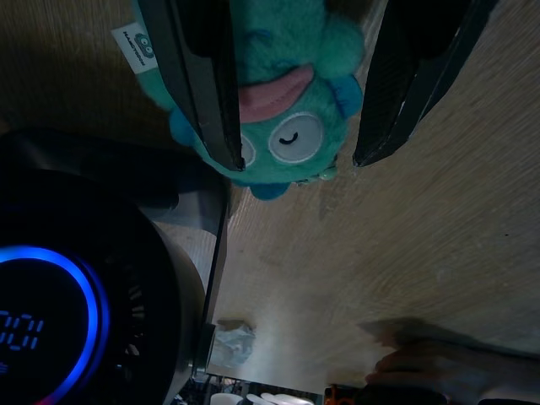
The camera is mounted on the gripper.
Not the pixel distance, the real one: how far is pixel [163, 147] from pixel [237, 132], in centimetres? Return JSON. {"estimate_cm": 11.5}
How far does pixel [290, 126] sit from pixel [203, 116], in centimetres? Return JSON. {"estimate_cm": 5.5}
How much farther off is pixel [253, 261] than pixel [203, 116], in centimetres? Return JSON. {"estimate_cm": 22.3}
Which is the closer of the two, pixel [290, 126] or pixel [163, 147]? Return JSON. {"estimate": "pixel [290, 126]"}
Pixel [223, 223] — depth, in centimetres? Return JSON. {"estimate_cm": 21.9}
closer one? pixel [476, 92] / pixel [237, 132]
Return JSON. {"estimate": "pixel [237, 132]"}
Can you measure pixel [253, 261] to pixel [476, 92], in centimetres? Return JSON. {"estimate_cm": 21.2}
